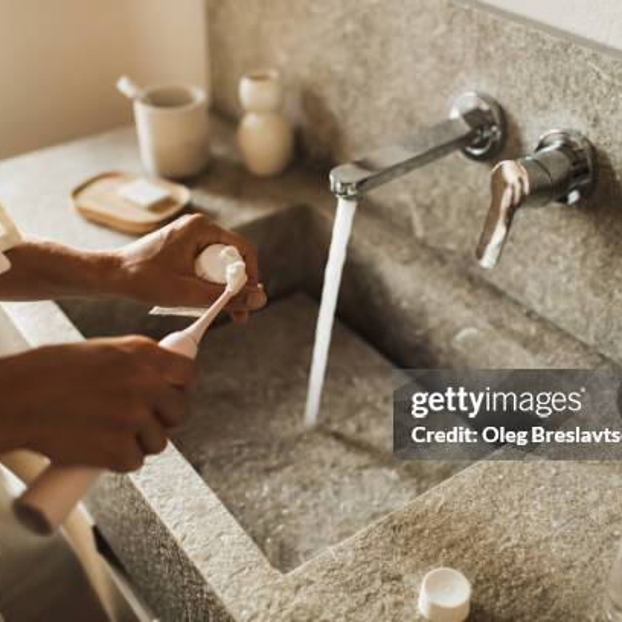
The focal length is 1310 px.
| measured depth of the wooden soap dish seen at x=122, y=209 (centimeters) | 130.2 |
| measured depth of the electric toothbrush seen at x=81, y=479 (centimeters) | 85.8 |
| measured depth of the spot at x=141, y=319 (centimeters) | 128.6 |
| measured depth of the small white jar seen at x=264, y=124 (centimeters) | 135.4 |
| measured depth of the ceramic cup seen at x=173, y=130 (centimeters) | 133.4 |
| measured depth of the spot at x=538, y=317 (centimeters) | 118.2 |
